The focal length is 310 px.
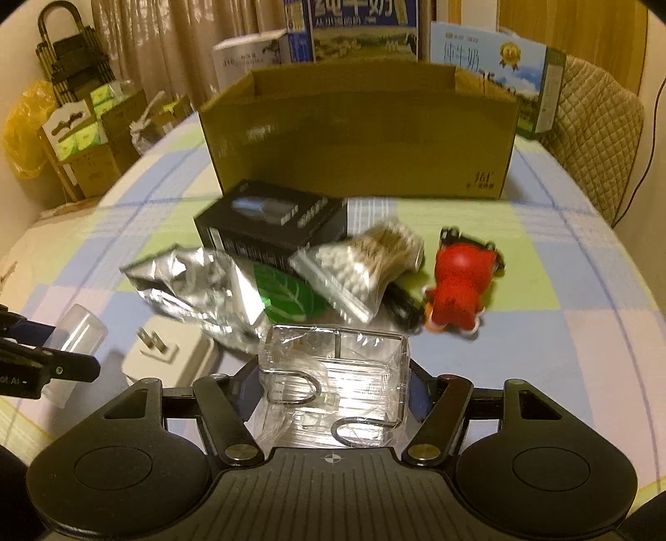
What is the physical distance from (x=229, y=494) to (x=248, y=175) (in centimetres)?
32.9

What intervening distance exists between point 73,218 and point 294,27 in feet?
3.958

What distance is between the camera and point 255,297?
0.668 ft

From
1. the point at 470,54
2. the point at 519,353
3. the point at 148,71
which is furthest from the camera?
the point at 148,71

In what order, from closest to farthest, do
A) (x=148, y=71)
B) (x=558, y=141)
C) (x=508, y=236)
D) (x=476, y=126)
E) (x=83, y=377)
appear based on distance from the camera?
(x=83, y=377) < (x=476, y=126) < (x=508, y=236) < (x=558, y=141) < (x=148, y=71)

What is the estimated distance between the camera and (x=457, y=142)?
0.280 m

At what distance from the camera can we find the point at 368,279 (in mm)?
206

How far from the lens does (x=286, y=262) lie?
238 millimetres

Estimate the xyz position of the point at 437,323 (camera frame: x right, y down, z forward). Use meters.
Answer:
(0.077, 0.026, 0.219)

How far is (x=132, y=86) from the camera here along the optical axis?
40.98 inches

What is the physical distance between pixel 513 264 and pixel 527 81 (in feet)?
1.356

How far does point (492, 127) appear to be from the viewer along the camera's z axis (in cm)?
26.2

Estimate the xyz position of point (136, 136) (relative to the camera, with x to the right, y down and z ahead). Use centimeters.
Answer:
(-76.8, -59.5, 93.4)

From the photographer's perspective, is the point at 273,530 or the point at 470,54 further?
the point at 470,54

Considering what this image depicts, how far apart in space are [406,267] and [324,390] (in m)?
0.134

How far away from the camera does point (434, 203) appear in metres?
0.333

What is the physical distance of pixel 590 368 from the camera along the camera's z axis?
18.1 cm

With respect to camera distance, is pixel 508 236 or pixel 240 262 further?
pixel 508 236

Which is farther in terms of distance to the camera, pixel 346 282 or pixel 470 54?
pixel 470 54

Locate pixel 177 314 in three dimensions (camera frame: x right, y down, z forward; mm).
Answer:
(-128, 22, 234)

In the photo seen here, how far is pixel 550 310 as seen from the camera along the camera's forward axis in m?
0.223

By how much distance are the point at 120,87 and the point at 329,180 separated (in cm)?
146.9

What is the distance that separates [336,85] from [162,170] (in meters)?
0.328
